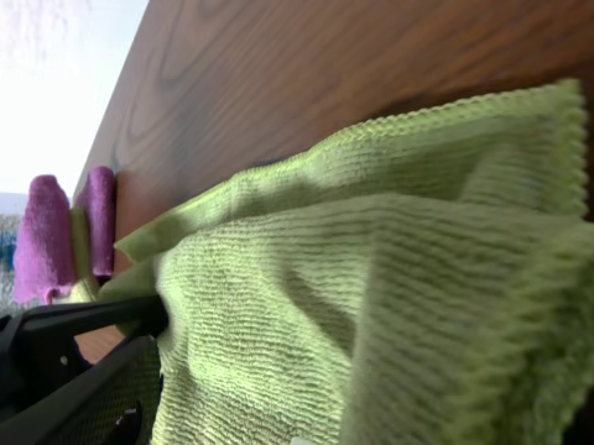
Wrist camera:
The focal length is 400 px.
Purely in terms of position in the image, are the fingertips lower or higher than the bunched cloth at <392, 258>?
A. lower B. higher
A
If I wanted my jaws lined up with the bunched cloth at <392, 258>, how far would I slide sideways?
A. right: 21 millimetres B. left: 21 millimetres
A
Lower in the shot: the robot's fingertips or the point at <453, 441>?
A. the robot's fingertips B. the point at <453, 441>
B
